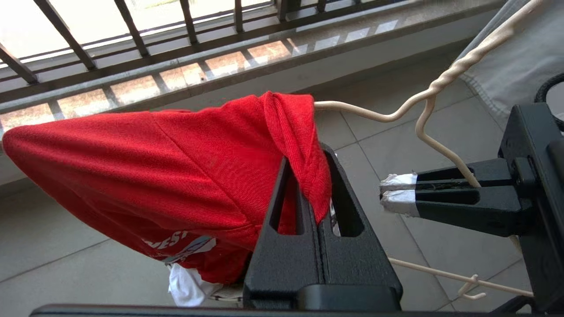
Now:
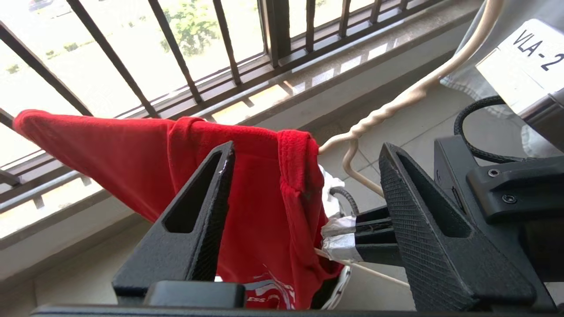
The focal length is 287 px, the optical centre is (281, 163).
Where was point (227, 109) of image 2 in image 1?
[222, 57]
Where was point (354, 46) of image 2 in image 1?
[366, 16]
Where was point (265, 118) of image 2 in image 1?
[262, 74]
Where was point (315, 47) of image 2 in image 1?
[327, 8]
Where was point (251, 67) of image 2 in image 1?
[256, 16]
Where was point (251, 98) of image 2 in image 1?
[250, 50]
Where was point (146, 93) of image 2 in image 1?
[135, 22]
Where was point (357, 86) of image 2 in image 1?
[360, 60]
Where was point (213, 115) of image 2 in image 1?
[206, 61]
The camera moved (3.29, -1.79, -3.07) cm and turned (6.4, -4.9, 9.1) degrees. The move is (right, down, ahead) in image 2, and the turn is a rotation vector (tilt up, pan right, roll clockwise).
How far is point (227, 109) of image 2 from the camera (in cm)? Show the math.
Match in image 1: (222, 57)
Lens distortion: small
Corrected for the turn = (222, 57) rotated by (-6.4, 4.9, -9.1) degrees = (236, 101)
Shift in x = 236 - 227 = 9 px, too small to triangulate
Estimated depth ~ 90.5 cm
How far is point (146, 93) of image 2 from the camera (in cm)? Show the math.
Match in image 1: (135, 22)
Lens distortion: small
Corrected for the turn = (135, 22) rotated by (-6.4, 4.9, -9.1) degrees = (154, 85)
Shift in x = 154 - 146 = 8 px, too small to triangulate
Estimated depth ~ 79.6 cm
